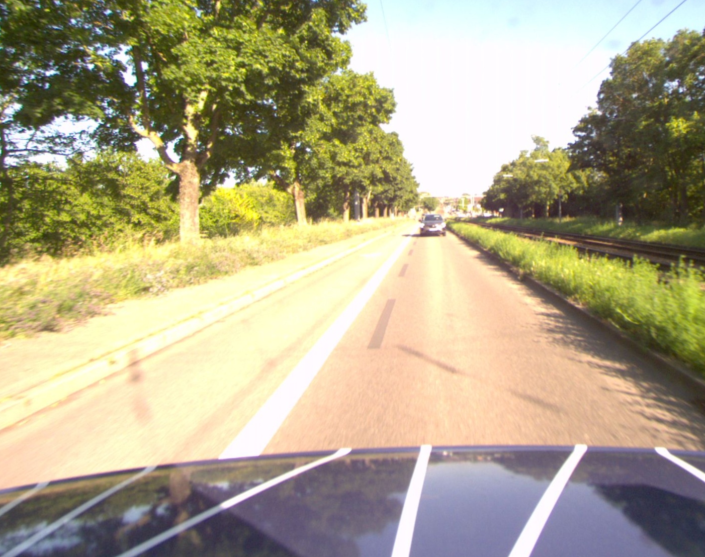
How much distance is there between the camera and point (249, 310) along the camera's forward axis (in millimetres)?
9228

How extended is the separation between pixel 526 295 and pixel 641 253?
911 cm

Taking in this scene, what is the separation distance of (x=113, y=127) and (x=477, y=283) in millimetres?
9861

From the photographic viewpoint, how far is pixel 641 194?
3254cm

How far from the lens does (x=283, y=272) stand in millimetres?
13399

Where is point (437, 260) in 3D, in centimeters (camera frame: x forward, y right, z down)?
(1603, 310, -66)

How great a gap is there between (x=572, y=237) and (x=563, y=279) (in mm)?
21875

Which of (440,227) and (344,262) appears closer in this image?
(344,262)

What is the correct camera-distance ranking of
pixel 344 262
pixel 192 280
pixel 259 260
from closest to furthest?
pixel 192 280
pixel 259 260
pixel 344 262

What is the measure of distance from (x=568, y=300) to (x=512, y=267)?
4910 mm

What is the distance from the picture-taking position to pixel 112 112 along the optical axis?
45.1 ft

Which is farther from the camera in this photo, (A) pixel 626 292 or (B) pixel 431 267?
(B) pixel 431 267

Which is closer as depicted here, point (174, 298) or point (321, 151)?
point (174, 298)

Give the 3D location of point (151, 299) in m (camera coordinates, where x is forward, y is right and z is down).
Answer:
(8.97, -3.46, 0.31)

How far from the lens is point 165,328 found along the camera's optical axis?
291 inches

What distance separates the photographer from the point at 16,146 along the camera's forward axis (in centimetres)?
1451

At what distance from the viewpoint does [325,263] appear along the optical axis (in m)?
15.9

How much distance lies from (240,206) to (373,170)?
34.9m

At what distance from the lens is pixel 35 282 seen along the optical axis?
26.9ft

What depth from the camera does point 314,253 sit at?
765 inches

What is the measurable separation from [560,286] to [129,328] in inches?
265

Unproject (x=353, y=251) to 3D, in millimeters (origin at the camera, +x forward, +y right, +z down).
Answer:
(20922, 191, -1293)

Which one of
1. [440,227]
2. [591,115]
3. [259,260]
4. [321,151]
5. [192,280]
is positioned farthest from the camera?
[591,115]
